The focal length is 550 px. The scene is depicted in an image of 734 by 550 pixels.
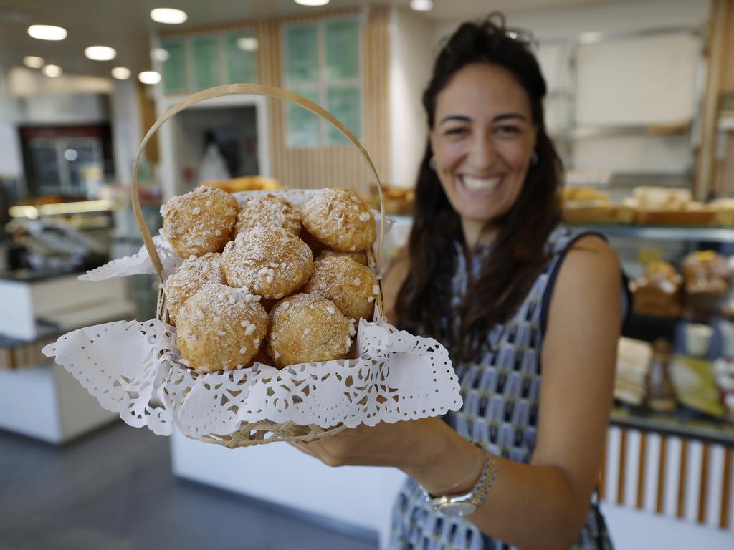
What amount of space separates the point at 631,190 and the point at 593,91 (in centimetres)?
98

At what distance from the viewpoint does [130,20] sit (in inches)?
219

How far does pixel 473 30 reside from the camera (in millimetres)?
1329

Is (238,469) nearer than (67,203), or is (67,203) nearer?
(238,469)

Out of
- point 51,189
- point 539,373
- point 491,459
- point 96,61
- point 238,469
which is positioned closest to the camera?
point 491,459

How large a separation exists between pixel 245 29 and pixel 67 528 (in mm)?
4950

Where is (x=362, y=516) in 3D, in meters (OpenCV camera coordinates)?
(-0.02, 1.22, 2.79)

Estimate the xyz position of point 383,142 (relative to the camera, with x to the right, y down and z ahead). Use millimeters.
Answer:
(158, -1294, 5402)

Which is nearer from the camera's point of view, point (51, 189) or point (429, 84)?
point (429, 84)

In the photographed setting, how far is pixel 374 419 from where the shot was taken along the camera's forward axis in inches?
28.6

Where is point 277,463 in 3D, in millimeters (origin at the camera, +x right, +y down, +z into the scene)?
(-473, 1001, 2926)

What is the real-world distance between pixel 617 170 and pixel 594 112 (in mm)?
582

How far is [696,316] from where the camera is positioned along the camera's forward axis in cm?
239

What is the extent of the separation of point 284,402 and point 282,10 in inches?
217

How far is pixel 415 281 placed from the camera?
150 cm

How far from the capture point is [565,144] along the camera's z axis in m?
5.25

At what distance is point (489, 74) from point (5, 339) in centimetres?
373

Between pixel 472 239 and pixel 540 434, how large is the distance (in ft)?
1.87

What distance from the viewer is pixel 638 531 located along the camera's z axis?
2154 mm

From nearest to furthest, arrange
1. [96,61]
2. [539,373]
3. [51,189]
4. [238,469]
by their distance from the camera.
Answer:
[539,373], [238,469], [96,61], [51,189]

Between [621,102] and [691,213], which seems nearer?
[691,213]

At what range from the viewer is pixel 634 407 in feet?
7.06

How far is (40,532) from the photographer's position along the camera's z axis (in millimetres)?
2883
